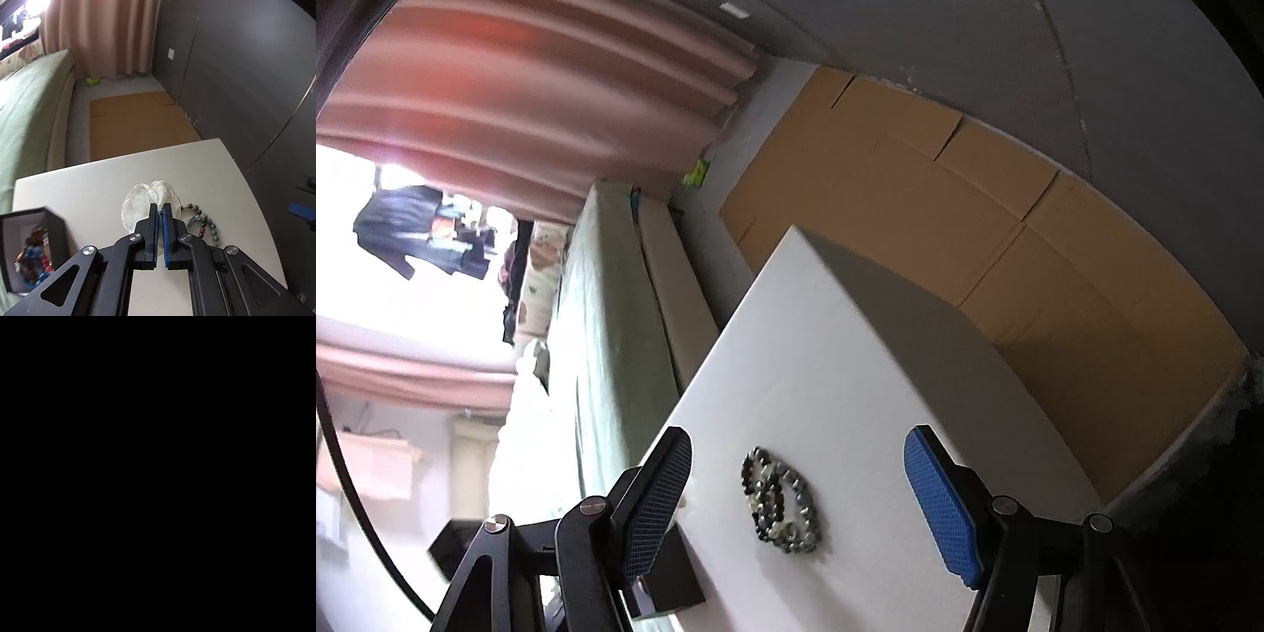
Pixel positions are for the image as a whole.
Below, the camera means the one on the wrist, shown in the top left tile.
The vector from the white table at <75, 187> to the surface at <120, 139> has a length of six hundred sixty-eight millimetres.
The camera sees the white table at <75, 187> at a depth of two hundred seven millimetres.
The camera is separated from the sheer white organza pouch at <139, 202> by one hundred twenty-five millimetres.
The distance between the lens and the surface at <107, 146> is eight hundred eleven millimetres.
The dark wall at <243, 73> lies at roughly four hundred eighty-seven millimetres from the camera.
